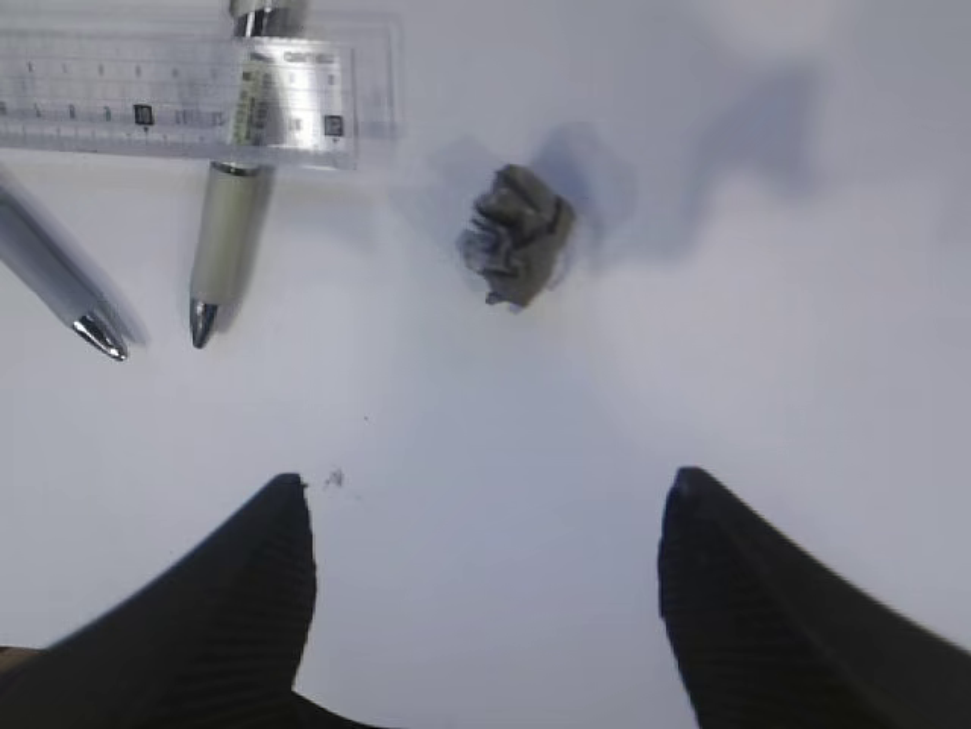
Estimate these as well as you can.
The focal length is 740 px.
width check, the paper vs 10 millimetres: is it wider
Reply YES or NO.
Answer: YES.
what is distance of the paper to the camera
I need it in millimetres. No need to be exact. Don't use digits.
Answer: One hundred seventy millimetres.
